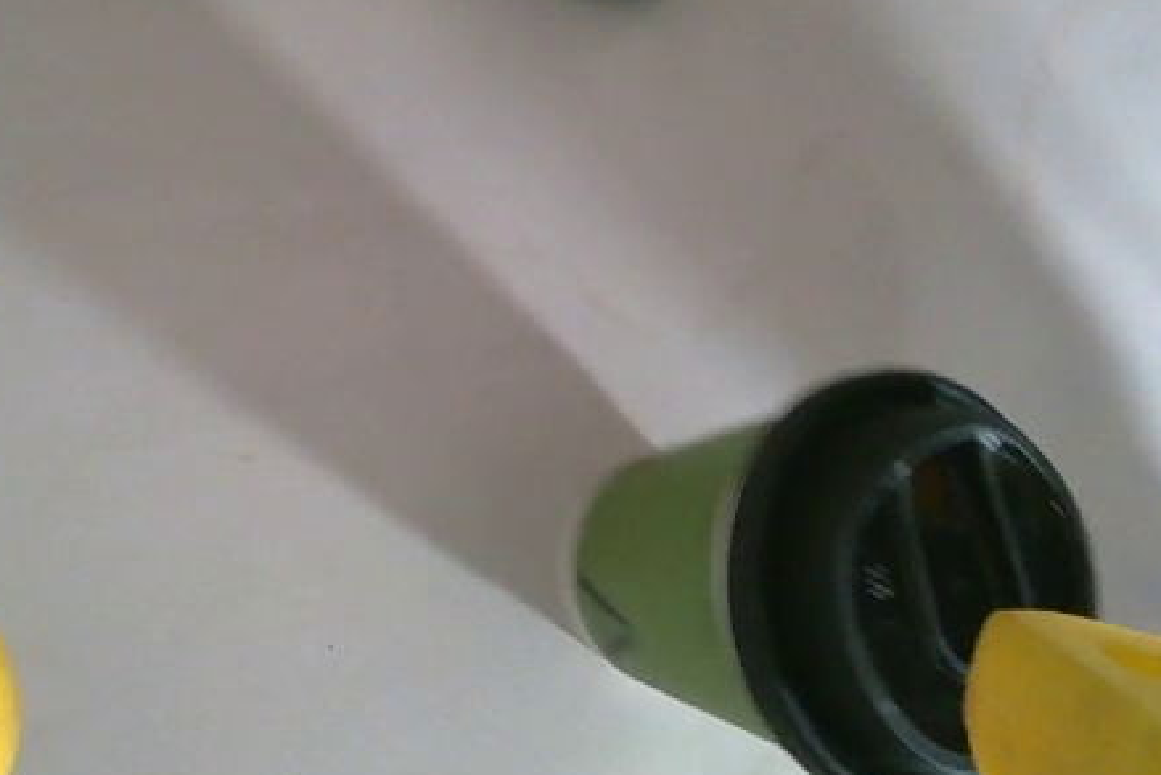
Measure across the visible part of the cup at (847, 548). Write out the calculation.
Actual span ≈ 8.3 cm
Edge pixels: (745, 729), (943, 379)
Span in the image = √((943 − 745)² + (729 − 379)²) = 402 px
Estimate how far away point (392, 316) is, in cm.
29.7
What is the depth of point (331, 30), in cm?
30.9
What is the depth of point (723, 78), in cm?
36.2
